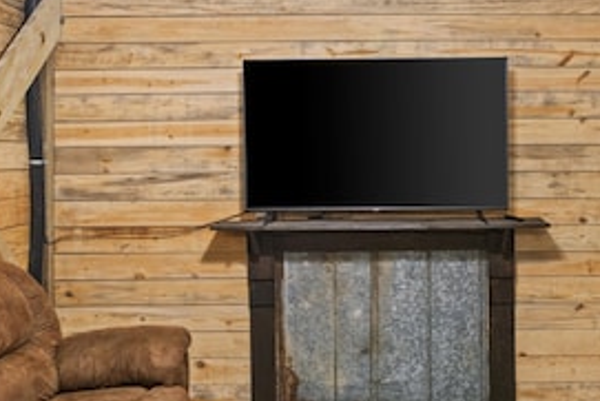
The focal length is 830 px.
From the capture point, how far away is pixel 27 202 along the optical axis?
4372 mm

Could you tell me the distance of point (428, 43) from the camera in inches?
167

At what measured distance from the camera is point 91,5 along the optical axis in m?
4.44

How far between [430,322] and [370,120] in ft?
3.57

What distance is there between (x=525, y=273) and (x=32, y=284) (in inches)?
93.5

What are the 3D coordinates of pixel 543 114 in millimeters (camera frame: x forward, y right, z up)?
(4205, 1271, 450)

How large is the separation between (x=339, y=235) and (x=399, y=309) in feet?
1.61

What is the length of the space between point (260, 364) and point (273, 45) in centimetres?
166

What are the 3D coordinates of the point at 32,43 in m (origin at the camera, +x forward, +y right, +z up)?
(4.17, -1.28, 0.77)

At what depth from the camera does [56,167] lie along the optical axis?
4.52 meters

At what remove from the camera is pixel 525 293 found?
4269 millimetres

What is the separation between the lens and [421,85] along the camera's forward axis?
13.7 ft

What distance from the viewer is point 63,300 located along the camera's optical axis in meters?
4.57

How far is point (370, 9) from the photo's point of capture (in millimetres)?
4285

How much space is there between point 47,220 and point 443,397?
2.25 m

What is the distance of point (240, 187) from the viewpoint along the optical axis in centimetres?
442

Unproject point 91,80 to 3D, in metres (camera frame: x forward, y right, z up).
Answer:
(4.46, -1.07, 0.63)

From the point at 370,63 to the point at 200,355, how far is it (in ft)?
5.80
